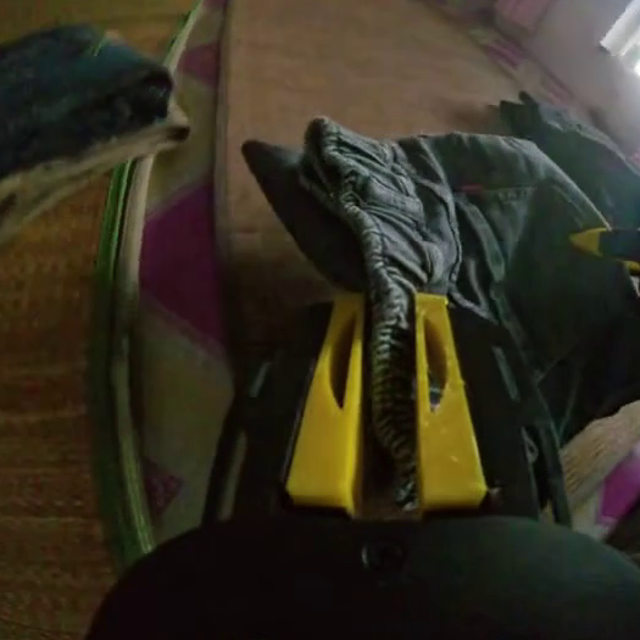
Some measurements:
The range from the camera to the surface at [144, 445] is 0.277 m.
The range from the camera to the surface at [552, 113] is 0.617 m.
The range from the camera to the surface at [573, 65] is 1.145 m.
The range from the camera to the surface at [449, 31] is 1.022 m.
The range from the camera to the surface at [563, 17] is 1.051 m.
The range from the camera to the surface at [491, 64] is 0.959 m.
